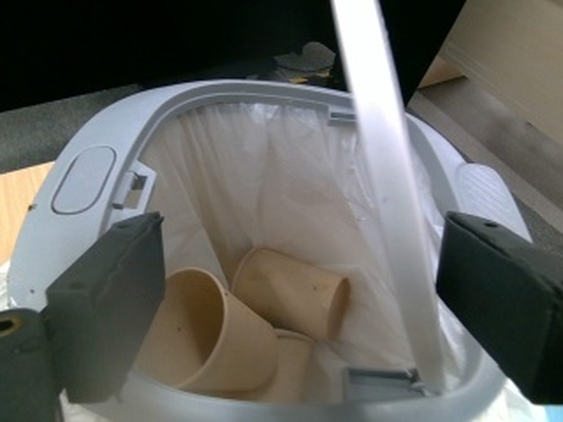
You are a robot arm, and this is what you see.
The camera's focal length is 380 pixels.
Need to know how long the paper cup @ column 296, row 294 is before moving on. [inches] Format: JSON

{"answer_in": 3.7}

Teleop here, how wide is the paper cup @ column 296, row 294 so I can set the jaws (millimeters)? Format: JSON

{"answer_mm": 53}

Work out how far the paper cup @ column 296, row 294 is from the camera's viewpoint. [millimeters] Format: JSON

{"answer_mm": 299}

